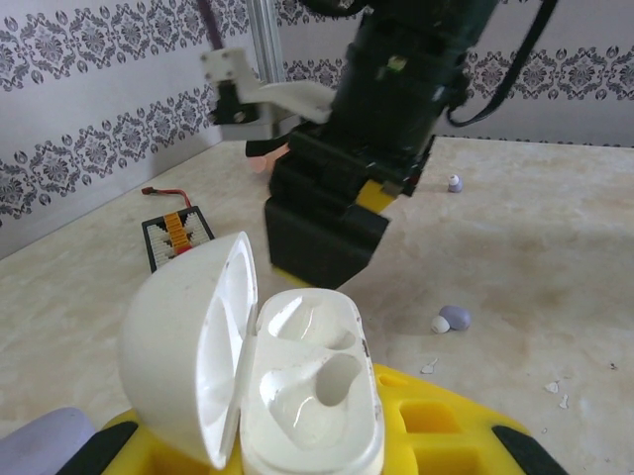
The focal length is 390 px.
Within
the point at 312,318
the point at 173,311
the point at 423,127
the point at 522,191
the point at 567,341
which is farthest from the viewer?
the point at 522,191

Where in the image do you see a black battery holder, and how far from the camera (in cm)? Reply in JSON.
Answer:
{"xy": [178, 236], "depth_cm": 39.7}

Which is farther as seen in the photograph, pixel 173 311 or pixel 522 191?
pixel 522 191

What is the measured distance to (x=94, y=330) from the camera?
0.330 meters

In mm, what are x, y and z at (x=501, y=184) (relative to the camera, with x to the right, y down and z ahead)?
(225, -66, 455)

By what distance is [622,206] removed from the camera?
0.384 m

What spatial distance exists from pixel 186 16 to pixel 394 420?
712 millimetres

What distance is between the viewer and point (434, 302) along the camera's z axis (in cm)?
30.8

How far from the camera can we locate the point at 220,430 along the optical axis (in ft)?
0.179

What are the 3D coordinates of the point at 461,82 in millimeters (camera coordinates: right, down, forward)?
(73, -76, 187)

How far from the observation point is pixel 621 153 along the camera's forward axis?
482mm

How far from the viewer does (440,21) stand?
161 millimetres

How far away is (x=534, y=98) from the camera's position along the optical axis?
0.595 meters

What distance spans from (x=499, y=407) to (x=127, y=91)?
1.931 feet

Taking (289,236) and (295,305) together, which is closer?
(295,305)

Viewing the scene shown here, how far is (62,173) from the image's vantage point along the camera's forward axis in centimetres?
50.0

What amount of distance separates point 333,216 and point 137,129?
1.641 feet

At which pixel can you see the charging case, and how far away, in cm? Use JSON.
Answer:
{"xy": [312, 396], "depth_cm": 6.3}
